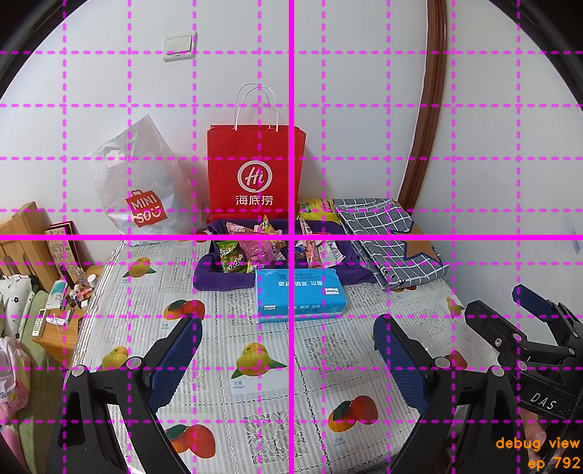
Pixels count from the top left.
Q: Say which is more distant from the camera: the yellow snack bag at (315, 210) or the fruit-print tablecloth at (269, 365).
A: Of the yellow snack bag at (315, 210) and the fruit-print tablecloth at (269, 365), the one with the larger depth is the yellow snack bag.
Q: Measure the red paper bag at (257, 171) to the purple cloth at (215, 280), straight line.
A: The distance of the red paper bag at (257, 171) from the purple cloth at (215, 280) is about 10.7 inches.
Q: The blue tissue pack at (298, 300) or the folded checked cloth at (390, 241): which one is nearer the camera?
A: Checking the blue tissue pack at (298, 300) against the folded checked cloth at (390, 241), the one with less depth is the blue tissue pack.
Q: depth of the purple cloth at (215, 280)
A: The camera depth at the purple cloth at (215, 280) is 16.1 inches.
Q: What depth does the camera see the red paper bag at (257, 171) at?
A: From the lens, the red paper bag at (257, 171) is about 20.5 inches away.
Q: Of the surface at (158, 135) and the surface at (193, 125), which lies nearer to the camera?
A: Comparing the surface at (158, 135) with the surface at (193, 125), the nearer to the camera is the surface at (158, 135).
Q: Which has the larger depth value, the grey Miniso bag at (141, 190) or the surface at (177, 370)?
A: Checking the grey Miniso bag at (141, 190) against the surface at (177, 370), the farther from the camera turns out to be the grey Miniso bag at (141, 190).
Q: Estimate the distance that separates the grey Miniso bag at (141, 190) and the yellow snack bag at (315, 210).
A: The actual distance between the grey Miniso bag at (141, 190) and the yellow snack bag at (315, 210) is close to 18.5 inches.
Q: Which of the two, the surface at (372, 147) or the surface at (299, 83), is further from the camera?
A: Of the surface at (372, 147) and the surface at (299, 83), the one farther from the camera is the surface at (372, 147).
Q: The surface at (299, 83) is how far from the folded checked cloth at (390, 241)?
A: Taking depth into account, the folded checked cloth at (390, 241) and the surface at (299, 83) are 20.3 inches apart.
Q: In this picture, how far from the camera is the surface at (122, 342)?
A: In camera coordinates, the surface at (122, 342) has a depth of 11.0 inches.
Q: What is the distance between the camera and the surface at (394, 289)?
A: The surface at (394, 289) has a depth from the camera of 18.3 inches.
